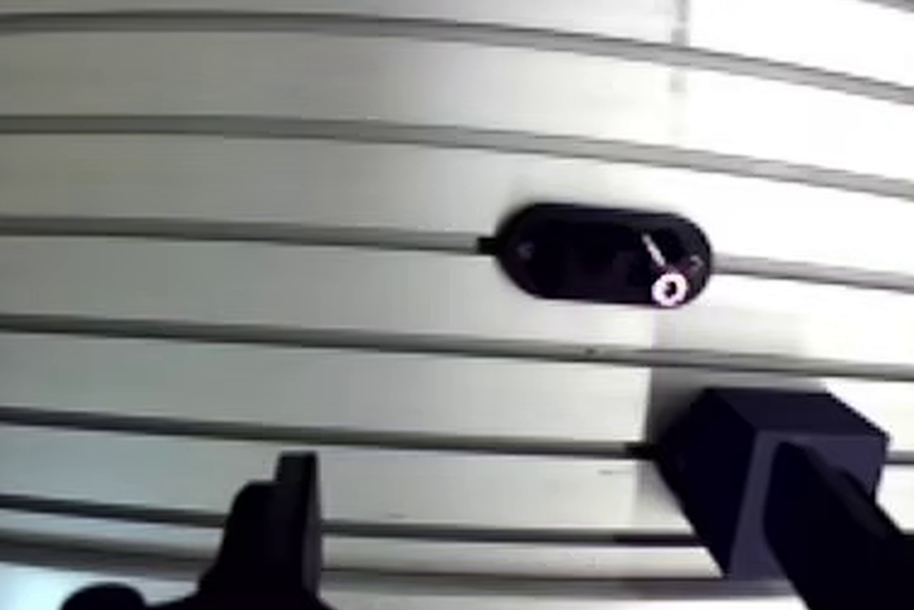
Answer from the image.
If something struck the dark block located at column 715, row 448 on its left as seen in the photo, would the dark block located at column 715, row 448 move toward the middle or the edge of the frame?
Answer: the edge
Would the right arm have the shorter reach to the dark block located at column 715, row 448, if arms stood at the photo's left and right edges?
Answer: yes
